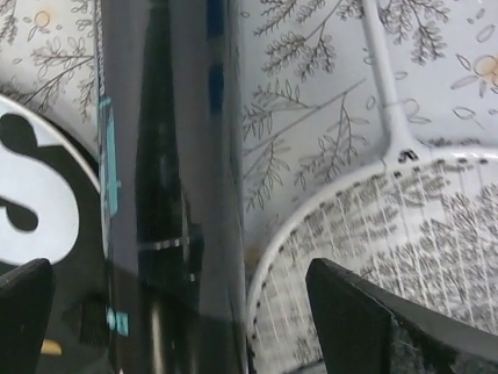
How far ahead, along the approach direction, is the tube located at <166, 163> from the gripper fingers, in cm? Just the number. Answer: 5.1
